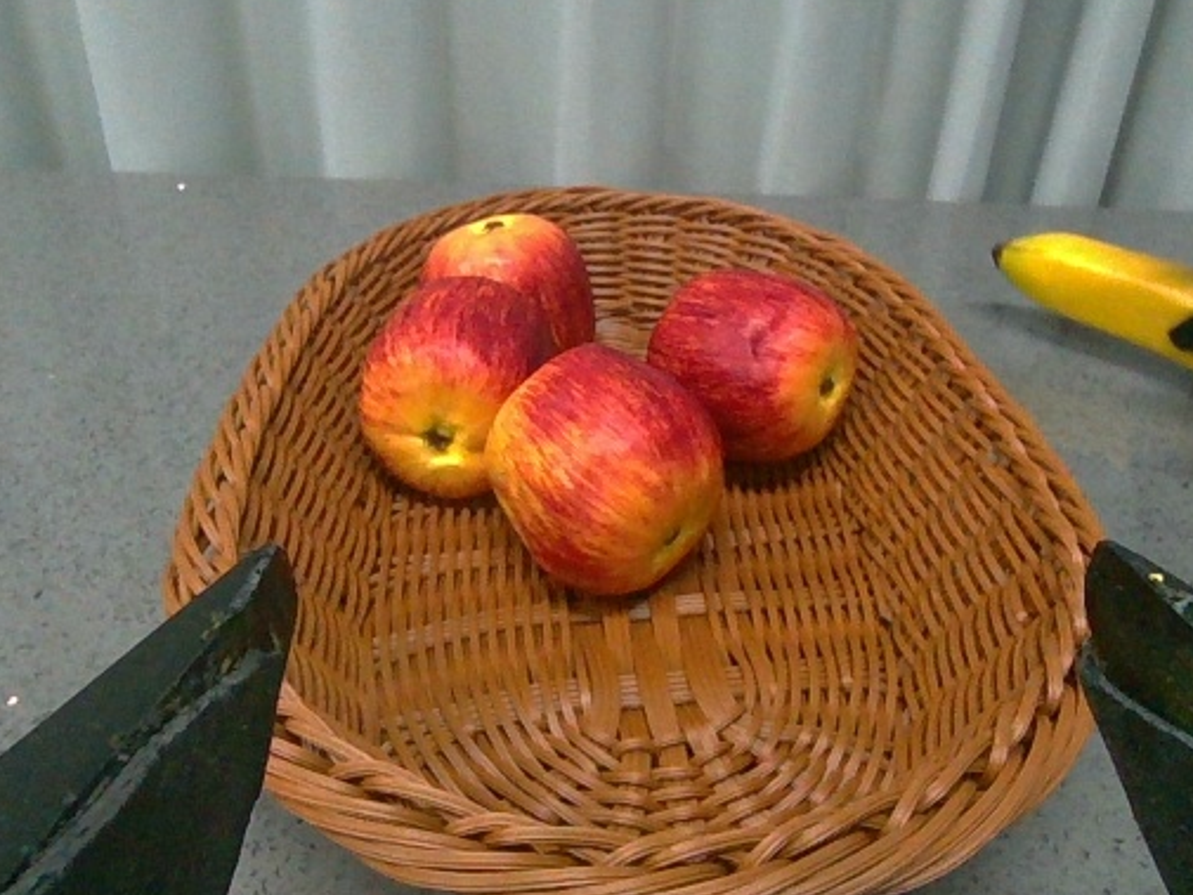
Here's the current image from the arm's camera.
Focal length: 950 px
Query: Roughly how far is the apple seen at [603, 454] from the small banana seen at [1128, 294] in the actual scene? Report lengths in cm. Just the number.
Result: 28.5
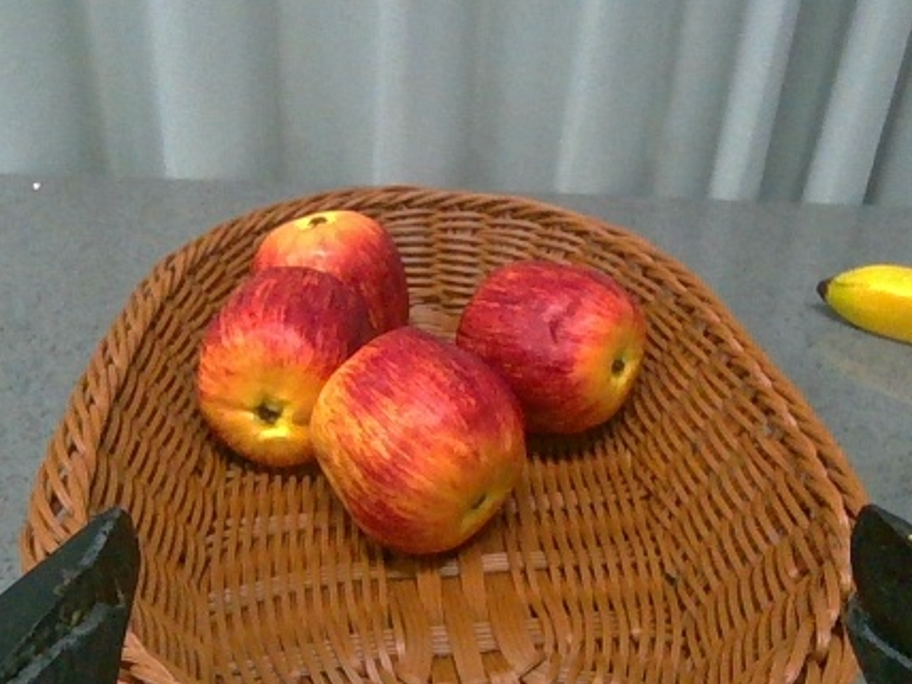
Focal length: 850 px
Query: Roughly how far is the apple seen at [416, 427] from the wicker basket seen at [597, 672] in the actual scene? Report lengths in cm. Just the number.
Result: 8.9
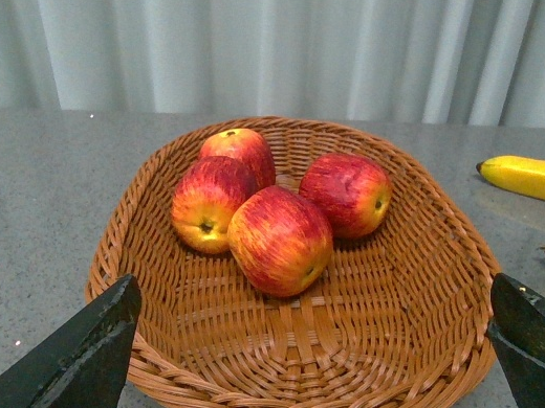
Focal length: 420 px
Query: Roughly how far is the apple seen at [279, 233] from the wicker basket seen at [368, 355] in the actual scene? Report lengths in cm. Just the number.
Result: 9.0
